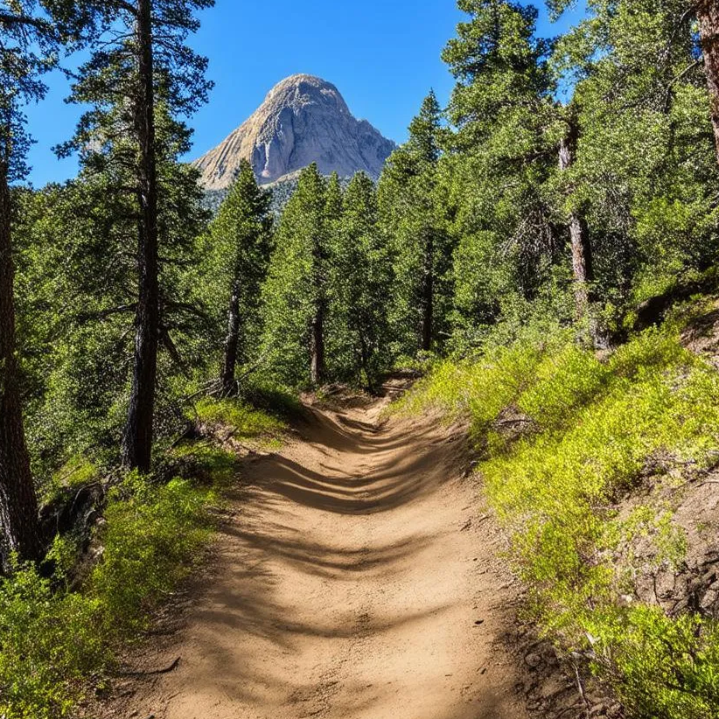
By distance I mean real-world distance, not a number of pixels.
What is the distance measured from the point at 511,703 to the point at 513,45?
648 inches

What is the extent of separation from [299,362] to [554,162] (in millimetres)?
21677

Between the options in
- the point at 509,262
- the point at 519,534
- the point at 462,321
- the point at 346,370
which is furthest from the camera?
the point at 346,370

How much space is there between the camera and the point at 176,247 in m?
13.0

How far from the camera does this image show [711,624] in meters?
3.67

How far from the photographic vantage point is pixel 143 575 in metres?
7.12

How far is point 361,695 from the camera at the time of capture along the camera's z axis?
4863 millimetres

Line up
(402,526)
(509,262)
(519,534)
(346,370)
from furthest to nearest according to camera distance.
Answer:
(346,370)
(509,262)
(402,526)
(519,534)

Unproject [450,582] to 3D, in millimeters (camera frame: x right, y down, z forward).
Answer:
(1128, 2787, 6645)

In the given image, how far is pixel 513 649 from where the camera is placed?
4.77 m

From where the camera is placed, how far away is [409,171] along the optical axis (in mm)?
33430

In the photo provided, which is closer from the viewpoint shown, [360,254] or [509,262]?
[509,262]

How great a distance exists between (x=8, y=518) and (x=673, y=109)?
38.3 feet

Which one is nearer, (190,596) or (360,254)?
(190,596)

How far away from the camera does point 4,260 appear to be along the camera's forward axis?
23.9 feet

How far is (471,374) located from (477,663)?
38.3ft

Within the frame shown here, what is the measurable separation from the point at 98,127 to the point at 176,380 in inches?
331

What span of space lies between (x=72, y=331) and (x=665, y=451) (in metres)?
10.9

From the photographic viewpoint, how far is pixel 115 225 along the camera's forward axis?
35.5 feet

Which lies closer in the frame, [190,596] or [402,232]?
[190,596]

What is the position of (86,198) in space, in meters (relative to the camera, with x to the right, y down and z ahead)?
(-5.58, -3.29, 10.01)

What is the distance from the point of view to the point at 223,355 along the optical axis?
21.8 m

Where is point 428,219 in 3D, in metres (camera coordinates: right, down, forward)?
(3.65, -7.59, 27.12)
